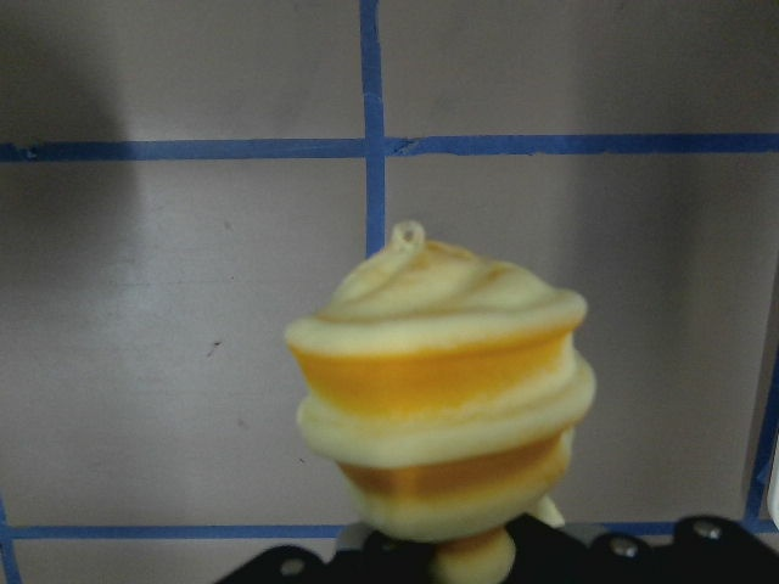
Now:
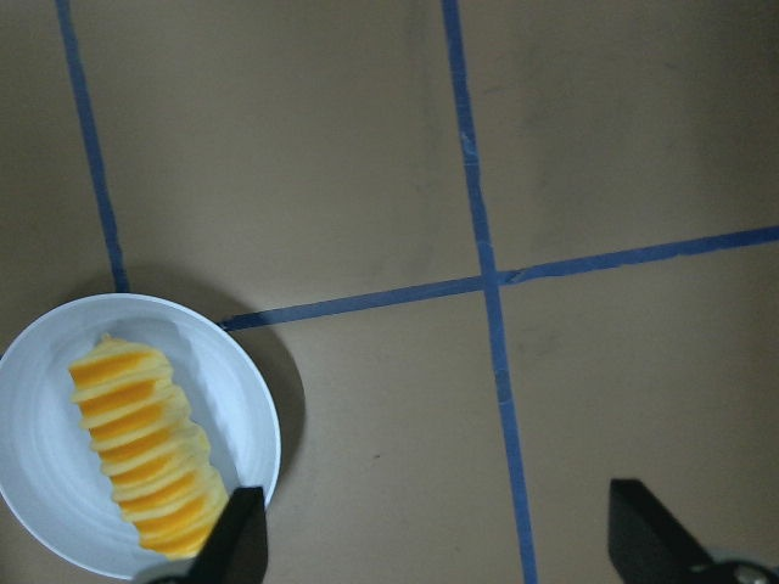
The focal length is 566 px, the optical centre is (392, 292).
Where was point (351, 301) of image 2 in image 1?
[197, 145]
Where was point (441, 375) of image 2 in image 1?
[301, 255]
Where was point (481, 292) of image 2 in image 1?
[362, 160]
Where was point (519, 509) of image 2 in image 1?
hidden
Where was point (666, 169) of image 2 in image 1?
[609, 38]
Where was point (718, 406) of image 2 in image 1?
[613, 336]
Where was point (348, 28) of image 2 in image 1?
out of view
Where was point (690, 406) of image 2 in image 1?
[583, 332]
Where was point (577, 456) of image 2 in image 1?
hidden
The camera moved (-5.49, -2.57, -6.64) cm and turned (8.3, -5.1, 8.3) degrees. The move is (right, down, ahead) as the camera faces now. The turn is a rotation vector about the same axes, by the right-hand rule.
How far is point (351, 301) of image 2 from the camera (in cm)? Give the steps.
In image 1: (197, 145)
Lens distortion: small
Corrected for the turn = (197, 145) rotated by (-8.3, 5.1, -8.3) degrees = (243, 257)
Shift in x = 243 - 351 = -108 px
Pixels from centre = 243 - 392 = -149 px
Depth = (focal length × move right - pixels from centre × move ahead) / shift = (566 × (-5.49) - (-149) × (-6.64)) / (-108) = (-3107.34 - 989.36) / (-108) = -4096.7 / (-108) = 37.9 cm
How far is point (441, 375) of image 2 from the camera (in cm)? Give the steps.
In image 1: (301, 255)
Lens distortion: small
Corrected for the turn = (301, 255) rotated by (-8.3, 5.1, -8.3) degrees = (353, 347)
Shift in x = 353 - 441 = -88 px
Pixels from centre = 353 - 392 = -39 px
Depth = (focal length × move right - pixels from centre × move ahead) / shift = (566 × (-5.49) - (-39) × (-6.64)) / (-88) = (-3107.34 - 258.96) / (-88) = -3366.3 / (-88) = 38.3 cm
